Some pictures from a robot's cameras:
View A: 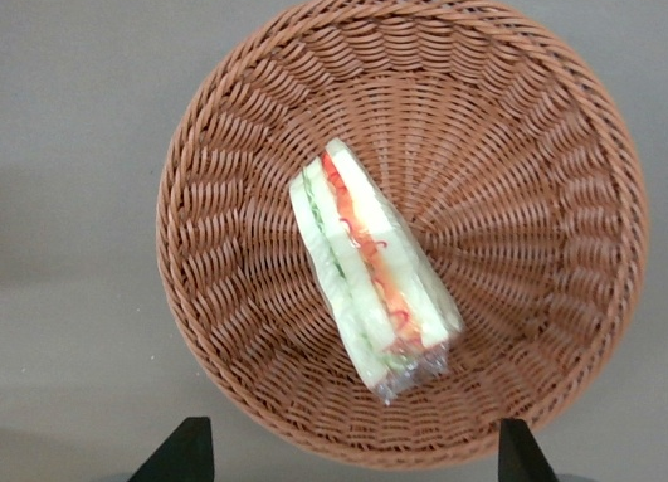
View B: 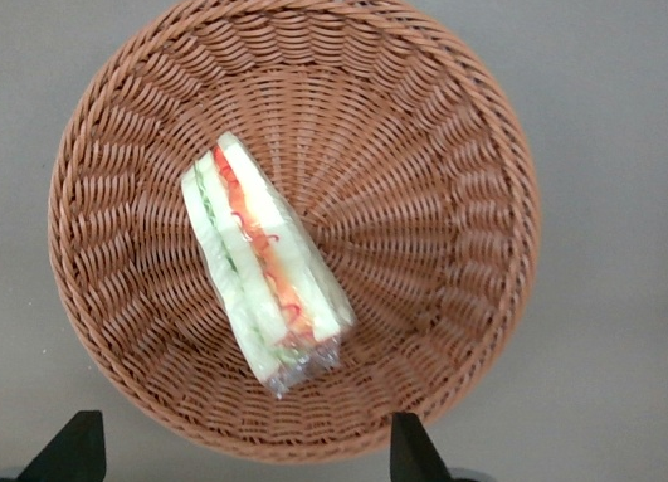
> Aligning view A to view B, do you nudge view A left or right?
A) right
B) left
B
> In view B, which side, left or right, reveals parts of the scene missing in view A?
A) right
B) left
A
